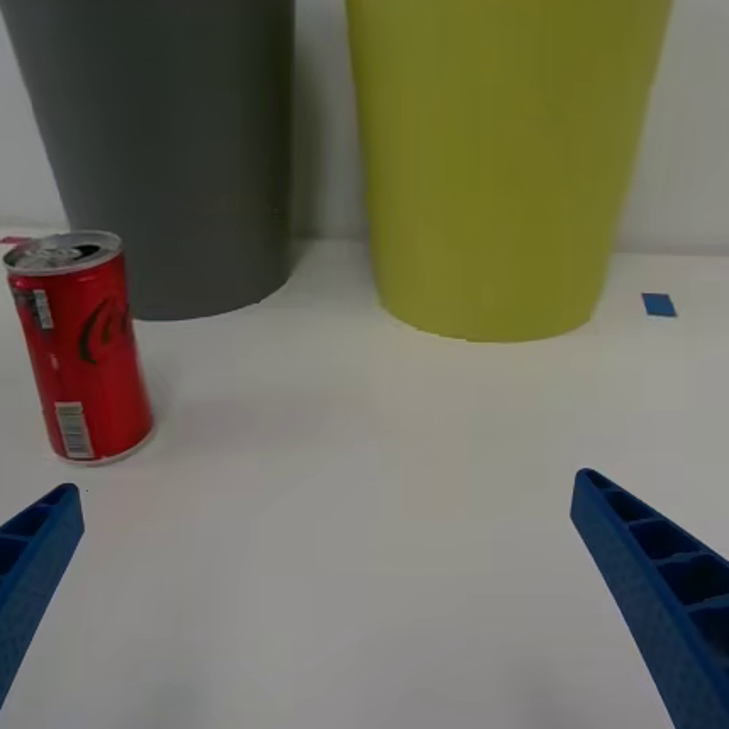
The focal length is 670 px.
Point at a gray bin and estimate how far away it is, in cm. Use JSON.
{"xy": [173, 111], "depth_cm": 40.2}
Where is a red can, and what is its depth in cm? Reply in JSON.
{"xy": [75, 314], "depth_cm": 28.7}
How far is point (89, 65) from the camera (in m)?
0.385
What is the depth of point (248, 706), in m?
0.212
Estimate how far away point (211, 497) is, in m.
0.302
